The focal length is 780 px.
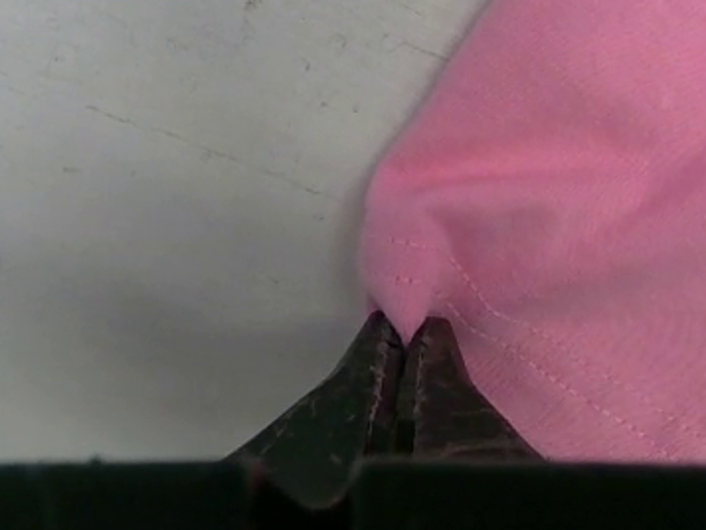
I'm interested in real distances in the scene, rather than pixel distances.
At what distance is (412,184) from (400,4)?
0.104ft

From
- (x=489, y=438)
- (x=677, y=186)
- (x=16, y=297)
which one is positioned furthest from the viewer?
(x=16, y=297)

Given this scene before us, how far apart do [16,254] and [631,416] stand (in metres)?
0.126

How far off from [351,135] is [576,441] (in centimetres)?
7.6

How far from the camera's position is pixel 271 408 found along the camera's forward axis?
16.5 cm

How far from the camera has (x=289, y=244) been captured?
0.500 ft

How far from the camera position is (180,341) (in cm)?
16.3

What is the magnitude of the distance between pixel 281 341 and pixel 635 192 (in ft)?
0.246

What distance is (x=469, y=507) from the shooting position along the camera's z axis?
33mm

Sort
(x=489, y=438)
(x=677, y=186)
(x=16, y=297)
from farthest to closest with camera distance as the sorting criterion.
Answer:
(x=16, y=297)
(x=677, y=186)
(x=489, y=438)

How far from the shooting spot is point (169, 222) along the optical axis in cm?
15.4

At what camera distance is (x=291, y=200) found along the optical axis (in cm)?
14.9

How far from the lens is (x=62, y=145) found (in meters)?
0.152

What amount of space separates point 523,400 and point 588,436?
0.015 m

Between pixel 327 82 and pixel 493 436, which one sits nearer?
pixel 493 436

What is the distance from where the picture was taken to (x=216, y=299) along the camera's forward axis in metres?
0.158

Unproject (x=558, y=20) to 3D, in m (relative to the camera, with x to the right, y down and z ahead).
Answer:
(0.036, -0.042, 0.130)

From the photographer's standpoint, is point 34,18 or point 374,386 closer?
point 374,386

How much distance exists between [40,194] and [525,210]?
9.3 centimetres

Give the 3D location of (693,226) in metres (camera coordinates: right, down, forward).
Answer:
(0.062, -0.007, 0.136)

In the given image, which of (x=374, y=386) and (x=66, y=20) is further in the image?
(x=66, y=20)

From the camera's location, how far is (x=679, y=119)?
131 mm

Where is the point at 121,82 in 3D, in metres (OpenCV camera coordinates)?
(-0.042, -0.033, 0.146)
